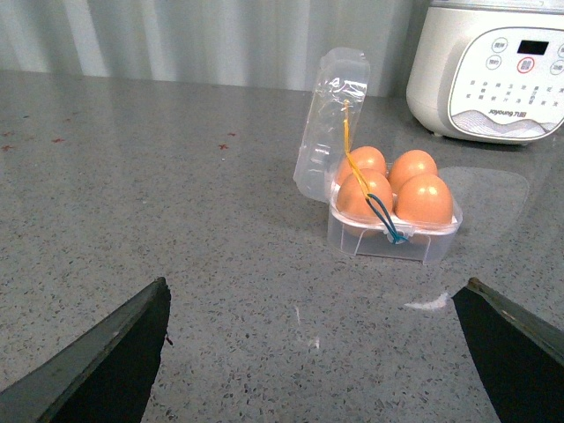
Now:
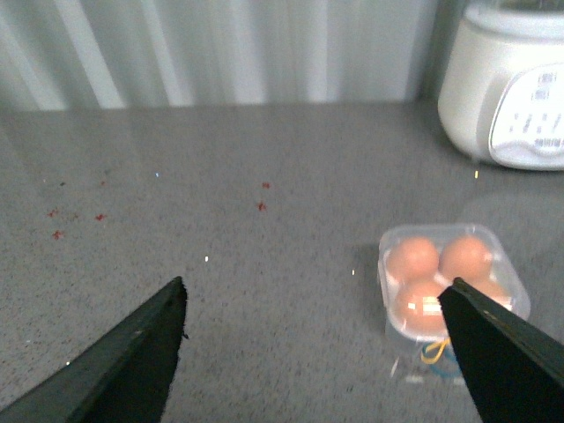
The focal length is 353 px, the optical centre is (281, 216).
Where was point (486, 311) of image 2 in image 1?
on the gripper
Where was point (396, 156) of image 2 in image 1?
[362, 127]
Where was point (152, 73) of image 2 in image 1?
[139, 43]
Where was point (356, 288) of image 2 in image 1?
[304, 206]
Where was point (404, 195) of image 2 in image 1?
hidden
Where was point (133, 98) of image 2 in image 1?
[117, 69]
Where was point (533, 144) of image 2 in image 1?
[488, 113]
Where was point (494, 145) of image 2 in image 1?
[453, 113]
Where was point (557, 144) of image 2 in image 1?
[509, 115]
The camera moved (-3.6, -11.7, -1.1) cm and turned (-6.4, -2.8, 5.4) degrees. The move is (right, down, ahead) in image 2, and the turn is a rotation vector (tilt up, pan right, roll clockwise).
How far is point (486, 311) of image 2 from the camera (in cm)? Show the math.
Same point in image 1: it moves with the camera, so can't triangulate
Estimated depth ≈ 8.2 cm
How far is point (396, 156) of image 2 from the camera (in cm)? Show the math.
Same point in image 1: (362, 127)
Lens distortion: small
Corrected for the turn = (362, 127) rotated by (6.4, 2.8, -5.4) degrees = (373, 74)
Shift in y = 74 - 156 = -82 px
Pixels from centre = 74 - 216 = -142 px
Depth = (focal length · move down - pixels from centre · move ahead) / shift = (353 · (-11.7) - (-142) · (-1.1)) / (-82) = (-4130.1 - 156.2) / (-82) = -4286.3 / (-82) = 52.3 cm
